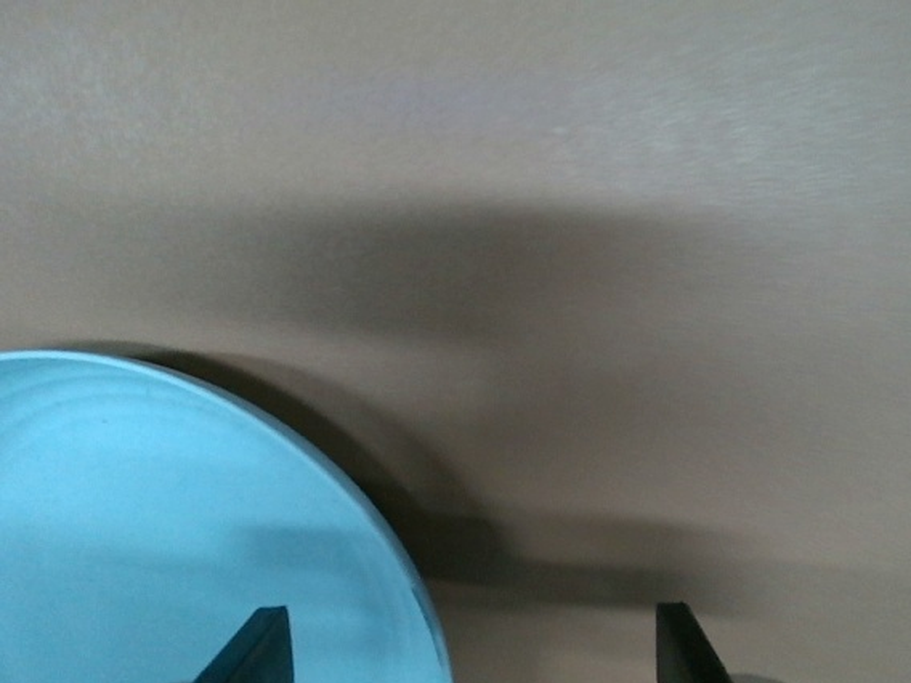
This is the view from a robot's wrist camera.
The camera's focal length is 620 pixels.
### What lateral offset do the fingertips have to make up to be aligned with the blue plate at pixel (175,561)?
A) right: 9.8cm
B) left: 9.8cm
B) left: 9.8cm

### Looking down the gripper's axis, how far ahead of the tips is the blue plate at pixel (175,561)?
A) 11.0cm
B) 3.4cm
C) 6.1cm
B) 3.4cm

